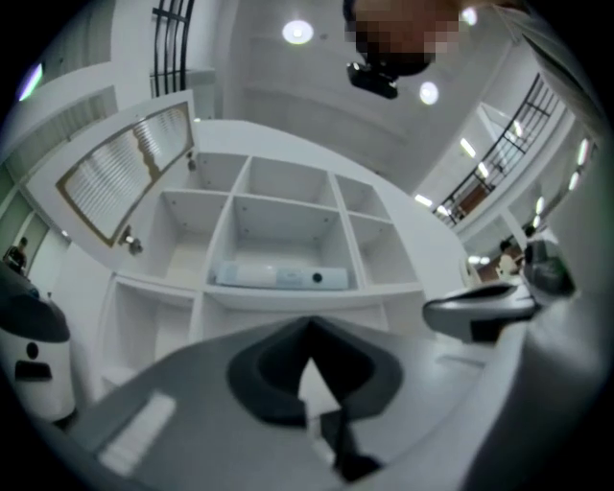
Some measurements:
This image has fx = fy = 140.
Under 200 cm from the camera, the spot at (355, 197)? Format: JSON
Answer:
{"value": true}
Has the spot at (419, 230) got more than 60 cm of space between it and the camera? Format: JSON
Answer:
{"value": true}
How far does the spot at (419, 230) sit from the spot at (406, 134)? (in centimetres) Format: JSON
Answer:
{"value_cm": 529.6}
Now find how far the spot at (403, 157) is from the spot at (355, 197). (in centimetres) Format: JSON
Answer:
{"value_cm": 604.6}
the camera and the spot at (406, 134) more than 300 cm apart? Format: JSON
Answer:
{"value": true}
